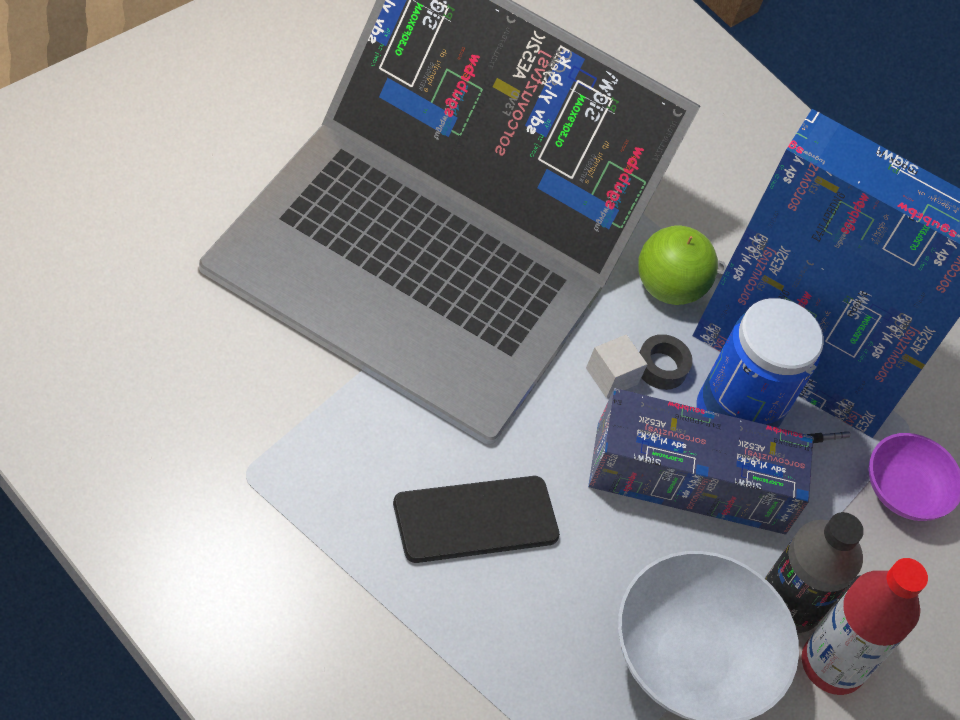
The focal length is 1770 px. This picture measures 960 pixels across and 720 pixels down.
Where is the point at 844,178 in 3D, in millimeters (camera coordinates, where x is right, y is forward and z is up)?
(308, 1496, 153)

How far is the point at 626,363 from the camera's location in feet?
5.45

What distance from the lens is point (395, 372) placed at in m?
1.64

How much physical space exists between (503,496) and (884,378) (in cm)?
37.3

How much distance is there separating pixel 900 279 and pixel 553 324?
1.107ft

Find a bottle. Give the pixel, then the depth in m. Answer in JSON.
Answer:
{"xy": [818, 567], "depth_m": 1.494}

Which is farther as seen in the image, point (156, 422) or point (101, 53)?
point (101, 53)

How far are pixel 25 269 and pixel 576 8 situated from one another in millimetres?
687

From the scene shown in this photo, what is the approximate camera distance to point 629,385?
168.6cm

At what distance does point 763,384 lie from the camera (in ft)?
5.19

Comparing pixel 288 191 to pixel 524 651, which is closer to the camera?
pixel 524 651

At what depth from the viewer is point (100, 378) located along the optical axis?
5.231ft

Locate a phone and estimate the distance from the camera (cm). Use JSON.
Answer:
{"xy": [475, 519], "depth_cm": 157.5}

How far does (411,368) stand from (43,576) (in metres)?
0.87

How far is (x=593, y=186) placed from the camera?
5.616 feet

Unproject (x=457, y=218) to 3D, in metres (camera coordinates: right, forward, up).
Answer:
(-0.022, 1.750, 0.140)

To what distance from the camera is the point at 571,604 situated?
155.5 cm

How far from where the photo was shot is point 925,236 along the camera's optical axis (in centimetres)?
149.3

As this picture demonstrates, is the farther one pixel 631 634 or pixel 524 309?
pixel 524 309
